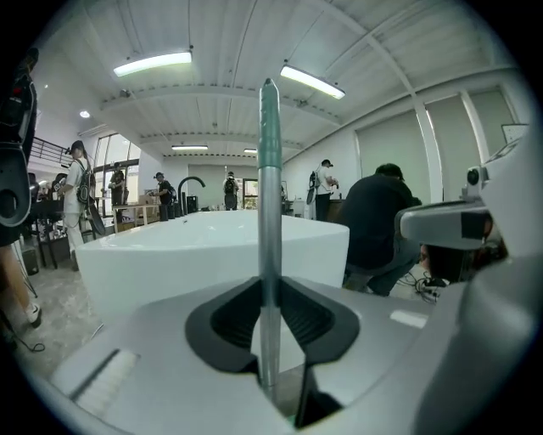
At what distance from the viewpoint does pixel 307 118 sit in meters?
2.768

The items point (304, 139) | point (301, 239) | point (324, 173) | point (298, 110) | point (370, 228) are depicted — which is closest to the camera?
point (301, 239)

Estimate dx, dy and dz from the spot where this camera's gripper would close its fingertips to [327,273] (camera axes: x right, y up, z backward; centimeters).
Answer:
(14.5, -9.8, -19.8)

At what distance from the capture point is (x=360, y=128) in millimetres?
2416

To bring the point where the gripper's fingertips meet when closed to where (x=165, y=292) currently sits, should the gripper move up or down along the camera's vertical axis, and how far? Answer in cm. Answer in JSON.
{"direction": "down", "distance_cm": 8.2}

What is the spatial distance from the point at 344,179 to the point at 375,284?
3153 millimetres

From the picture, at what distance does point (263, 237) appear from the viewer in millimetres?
96

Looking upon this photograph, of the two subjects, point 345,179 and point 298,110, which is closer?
point 298,110

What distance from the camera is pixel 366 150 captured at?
2.462 m

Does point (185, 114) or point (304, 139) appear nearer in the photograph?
point (185, 114)

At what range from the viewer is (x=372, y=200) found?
21.63 inches

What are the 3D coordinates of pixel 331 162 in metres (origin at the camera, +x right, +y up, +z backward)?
(1.793, 1.603, -3.396)

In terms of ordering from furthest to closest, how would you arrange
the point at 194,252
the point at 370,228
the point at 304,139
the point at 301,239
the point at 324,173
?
the point at 304,139 > the point at 324,173 > the point at 370,228 > the point at 301,239 > the point at 194,252

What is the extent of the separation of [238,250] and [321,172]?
3.068 meters

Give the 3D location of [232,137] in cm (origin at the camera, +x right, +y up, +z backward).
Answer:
(-120.9, 253.2, -358.5)

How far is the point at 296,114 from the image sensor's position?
2629mm

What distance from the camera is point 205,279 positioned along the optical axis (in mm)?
198

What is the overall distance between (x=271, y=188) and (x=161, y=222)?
69.3cm

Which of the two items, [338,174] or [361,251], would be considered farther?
[338,174]

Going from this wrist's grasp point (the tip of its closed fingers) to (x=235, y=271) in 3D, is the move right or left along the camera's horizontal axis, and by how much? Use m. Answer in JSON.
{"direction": "left", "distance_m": 0.071}

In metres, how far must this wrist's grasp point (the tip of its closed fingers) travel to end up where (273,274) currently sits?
0.017

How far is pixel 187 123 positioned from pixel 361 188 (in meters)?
4.143

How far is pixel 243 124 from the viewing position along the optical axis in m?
3.066

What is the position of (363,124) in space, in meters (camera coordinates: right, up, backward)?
(2.226, 2.216, -2.259)

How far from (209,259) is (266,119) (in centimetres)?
21.6

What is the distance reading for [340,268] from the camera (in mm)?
329

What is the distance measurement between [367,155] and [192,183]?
232.17 inches
